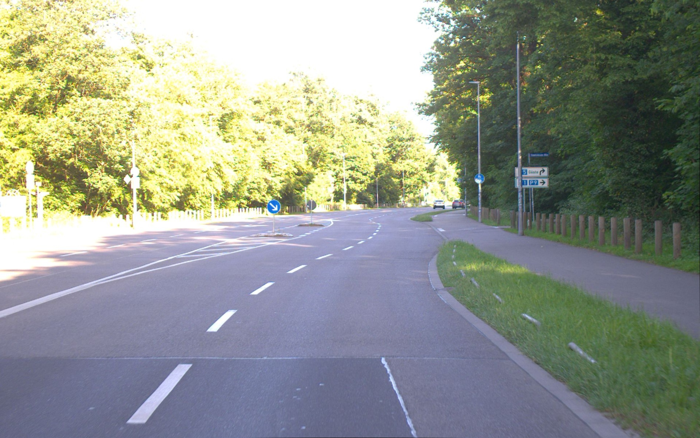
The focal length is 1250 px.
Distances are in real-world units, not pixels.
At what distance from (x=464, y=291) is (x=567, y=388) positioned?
33.3ft

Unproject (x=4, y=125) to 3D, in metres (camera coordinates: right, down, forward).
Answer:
(-16.25, -4.21, 59.23)

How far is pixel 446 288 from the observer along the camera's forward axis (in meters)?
22.1

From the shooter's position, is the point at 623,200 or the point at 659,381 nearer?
the point at 659,381

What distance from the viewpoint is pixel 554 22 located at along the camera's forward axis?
32940 mm

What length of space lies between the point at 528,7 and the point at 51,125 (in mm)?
38888

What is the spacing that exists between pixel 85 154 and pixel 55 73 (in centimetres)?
612

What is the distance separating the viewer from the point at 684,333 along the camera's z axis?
12880 millimetres

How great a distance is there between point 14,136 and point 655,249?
1451 inches

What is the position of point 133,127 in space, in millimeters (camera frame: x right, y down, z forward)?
(-11791, -4764, 68646)

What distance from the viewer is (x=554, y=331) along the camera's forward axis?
42.9ft

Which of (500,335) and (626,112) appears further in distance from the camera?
(626,112)

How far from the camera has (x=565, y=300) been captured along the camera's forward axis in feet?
53.5

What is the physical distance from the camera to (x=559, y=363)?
37.6 feet

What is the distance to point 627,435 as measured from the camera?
27.4ft

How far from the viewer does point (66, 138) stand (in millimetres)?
67260

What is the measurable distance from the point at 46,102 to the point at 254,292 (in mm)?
58355

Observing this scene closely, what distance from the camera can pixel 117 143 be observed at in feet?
231

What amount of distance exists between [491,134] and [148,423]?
6942 cm

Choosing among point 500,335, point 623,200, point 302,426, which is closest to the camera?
point 302,426

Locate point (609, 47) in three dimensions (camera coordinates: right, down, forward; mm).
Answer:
(7554, -4788, 36030)

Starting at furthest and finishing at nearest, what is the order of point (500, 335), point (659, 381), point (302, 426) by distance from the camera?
1. point (500, 335)
2. point (659, 381)
3. point (302, 426)
